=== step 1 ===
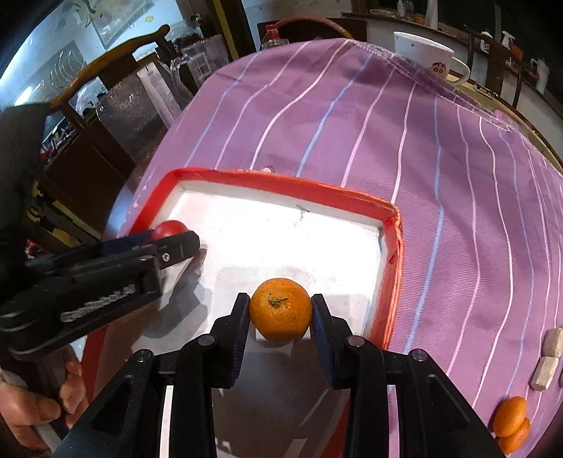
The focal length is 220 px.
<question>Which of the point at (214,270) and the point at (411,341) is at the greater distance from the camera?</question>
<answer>the point at (214,270)</answer>
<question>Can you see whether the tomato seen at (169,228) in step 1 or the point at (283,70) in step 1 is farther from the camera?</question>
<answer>the point at (283,70) in step 1</answer>
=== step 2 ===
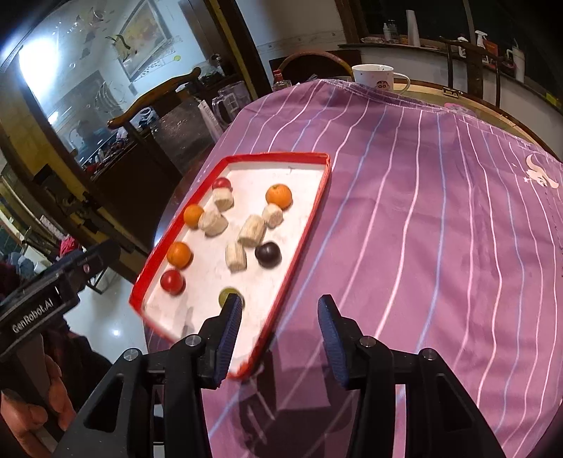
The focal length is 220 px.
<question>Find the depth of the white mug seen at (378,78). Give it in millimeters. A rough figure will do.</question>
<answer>332 millimeters</answer>
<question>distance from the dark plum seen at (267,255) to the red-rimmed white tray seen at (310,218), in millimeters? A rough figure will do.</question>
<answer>59 millimeters</answer>
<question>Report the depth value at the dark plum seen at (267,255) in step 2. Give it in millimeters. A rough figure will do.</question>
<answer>228 millimeters</answer>
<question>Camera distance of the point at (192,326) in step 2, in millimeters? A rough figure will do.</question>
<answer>222 millimeters</answer>
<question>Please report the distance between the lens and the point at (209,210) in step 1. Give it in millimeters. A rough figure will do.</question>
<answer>185 millimeters</answer>
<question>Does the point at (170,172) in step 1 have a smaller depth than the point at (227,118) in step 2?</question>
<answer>yep</answer>
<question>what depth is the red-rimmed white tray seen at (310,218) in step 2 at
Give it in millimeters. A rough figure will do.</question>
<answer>227 millimeters</answer>
